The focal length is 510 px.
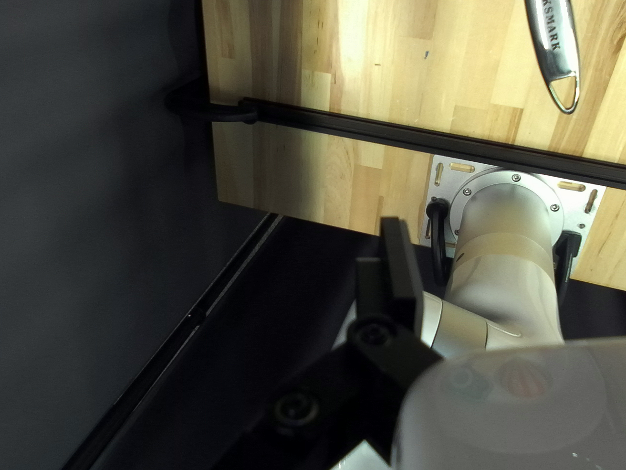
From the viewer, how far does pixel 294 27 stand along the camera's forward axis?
1.823 ft

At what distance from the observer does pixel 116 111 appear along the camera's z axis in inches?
23.56

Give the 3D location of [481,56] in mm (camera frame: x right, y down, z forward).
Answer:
(171, -181, 505)

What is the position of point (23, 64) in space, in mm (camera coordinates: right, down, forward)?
(-260, -154, 474)

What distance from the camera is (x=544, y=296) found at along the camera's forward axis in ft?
1.279

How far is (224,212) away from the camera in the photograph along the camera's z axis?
920 mm

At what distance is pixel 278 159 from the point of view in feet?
2.134

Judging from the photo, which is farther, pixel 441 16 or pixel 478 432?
pixel 441 16

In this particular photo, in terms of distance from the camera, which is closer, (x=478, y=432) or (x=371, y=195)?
(x=478, y=432)

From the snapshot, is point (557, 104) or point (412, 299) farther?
point (557, 104)

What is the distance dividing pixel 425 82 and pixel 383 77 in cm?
4.7

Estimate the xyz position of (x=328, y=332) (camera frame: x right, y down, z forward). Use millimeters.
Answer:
(28, 173, 903)

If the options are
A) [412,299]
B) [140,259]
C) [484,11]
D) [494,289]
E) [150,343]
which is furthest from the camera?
[150,343]

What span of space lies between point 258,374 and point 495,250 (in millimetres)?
522

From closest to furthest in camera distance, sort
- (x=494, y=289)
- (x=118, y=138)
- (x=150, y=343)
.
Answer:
(x=494, y=289) → (x=118, y=138) → (x=150, y=343)

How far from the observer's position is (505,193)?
514mm

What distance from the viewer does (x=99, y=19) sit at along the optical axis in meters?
0.542

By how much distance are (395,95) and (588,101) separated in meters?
0.195

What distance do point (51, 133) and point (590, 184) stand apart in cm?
55.7

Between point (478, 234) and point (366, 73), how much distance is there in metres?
0.219

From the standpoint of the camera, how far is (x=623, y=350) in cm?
7.4

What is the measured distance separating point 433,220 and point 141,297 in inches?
16.87

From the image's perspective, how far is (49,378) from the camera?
0.600 metres
